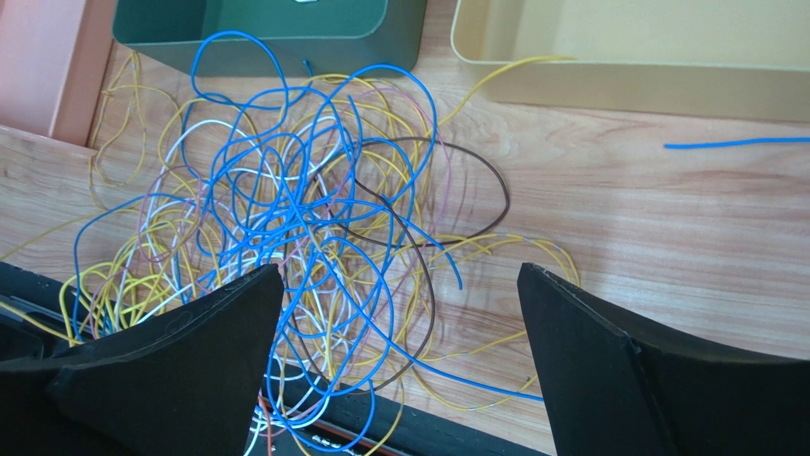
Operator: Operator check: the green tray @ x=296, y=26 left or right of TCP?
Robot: Left.
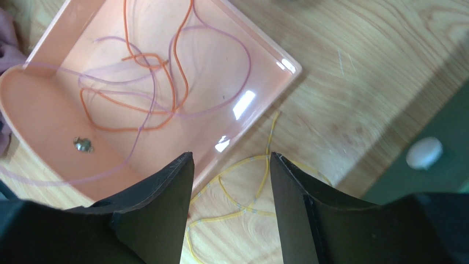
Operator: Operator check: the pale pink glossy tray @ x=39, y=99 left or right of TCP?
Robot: Left.
